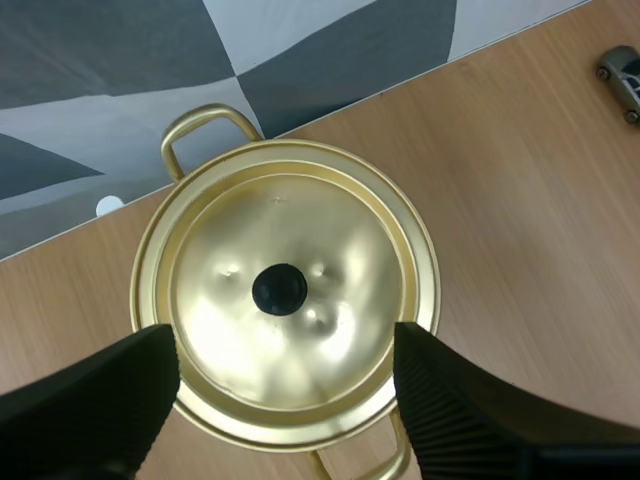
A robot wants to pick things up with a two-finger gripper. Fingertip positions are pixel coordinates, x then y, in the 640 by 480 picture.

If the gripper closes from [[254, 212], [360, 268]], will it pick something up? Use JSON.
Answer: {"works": false, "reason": "misses"}

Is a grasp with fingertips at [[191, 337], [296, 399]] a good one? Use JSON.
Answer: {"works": false, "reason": "misses"}

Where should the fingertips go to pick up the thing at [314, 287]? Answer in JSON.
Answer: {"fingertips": [[253, 247], [301, 338]]}

